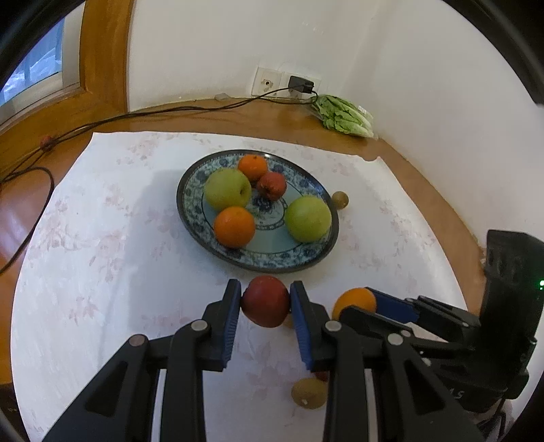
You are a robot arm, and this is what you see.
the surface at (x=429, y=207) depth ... 397mm
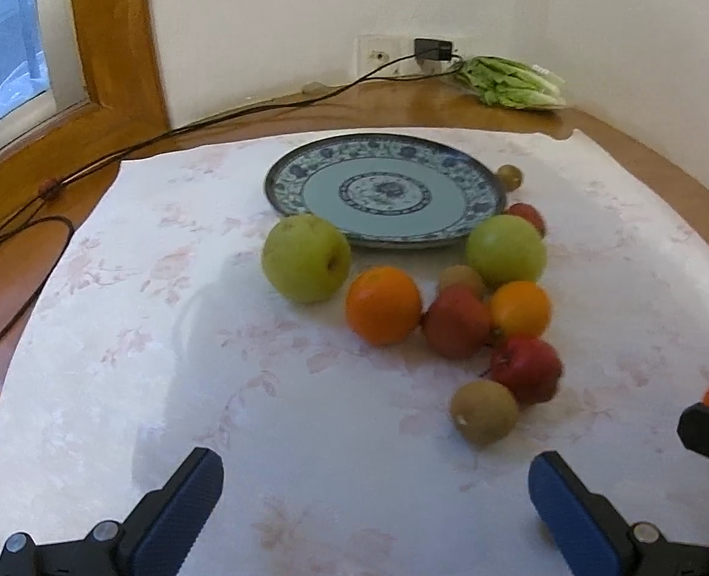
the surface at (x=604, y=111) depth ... 586mm
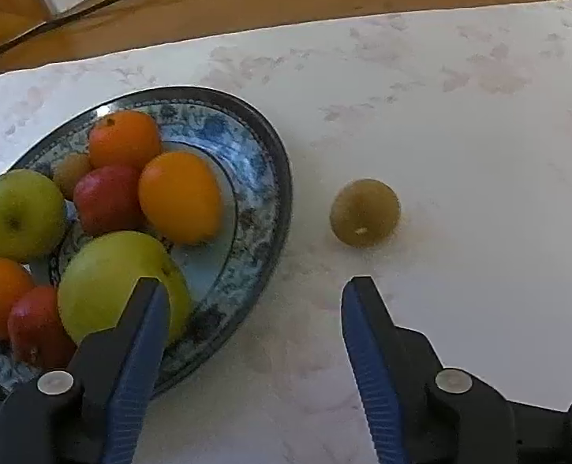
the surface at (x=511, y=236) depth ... 162mm
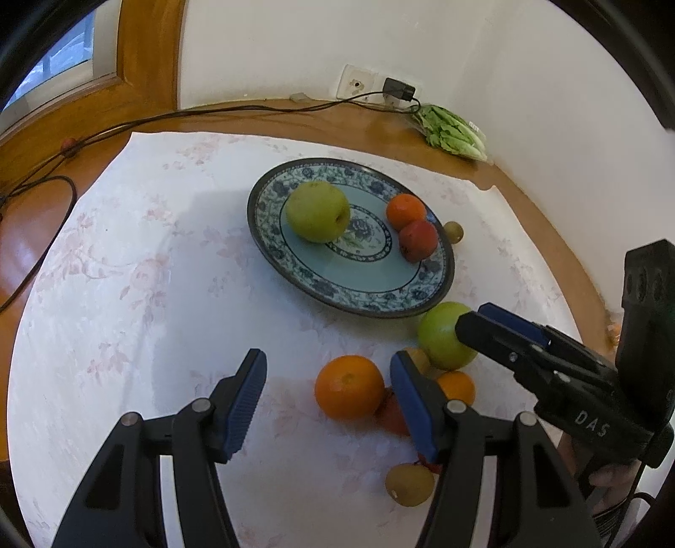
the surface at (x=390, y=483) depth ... 102mm
